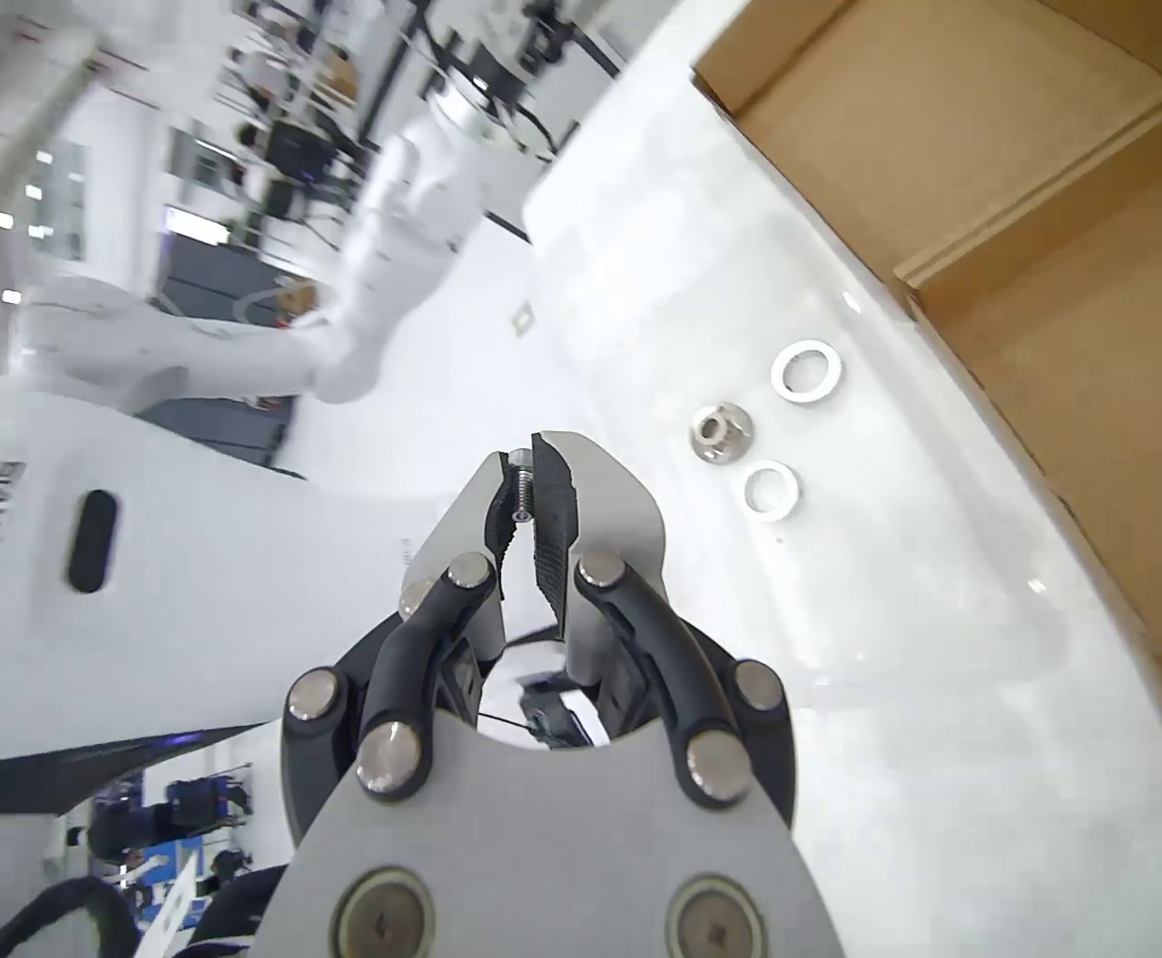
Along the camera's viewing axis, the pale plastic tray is 26.9 cm out.
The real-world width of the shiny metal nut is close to 5.4 cm.
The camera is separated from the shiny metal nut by 37.1 cm.
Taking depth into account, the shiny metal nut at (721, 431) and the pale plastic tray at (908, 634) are 19.5 cm apart.
